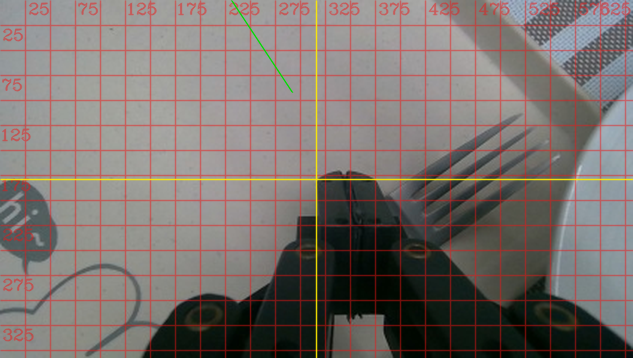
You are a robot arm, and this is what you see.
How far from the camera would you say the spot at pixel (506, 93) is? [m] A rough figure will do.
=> 0.13
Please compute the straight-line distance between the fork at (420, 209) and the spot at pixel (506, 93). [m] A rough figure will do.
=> 0.06
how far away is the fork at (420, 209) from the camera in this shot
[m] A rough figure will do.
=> 0.12
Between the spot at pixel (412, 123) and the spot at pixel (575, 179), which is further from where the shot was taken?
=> spot at pixel (412, 123)
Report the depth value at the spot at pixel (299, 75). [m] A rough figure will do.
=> 0.13
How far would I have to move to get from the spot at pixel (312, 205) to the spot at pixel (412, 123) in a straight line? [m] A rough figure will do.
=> 0.05
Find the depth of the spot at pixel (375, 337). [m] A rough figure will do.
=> 0.10
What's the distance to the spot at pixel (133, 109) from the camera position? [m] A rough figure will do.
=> 0.13
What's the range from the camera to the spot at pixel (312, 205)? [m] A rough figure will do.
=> 0.12
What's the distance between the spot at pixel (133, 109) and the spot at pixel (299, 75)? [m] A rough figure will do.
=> 0.07
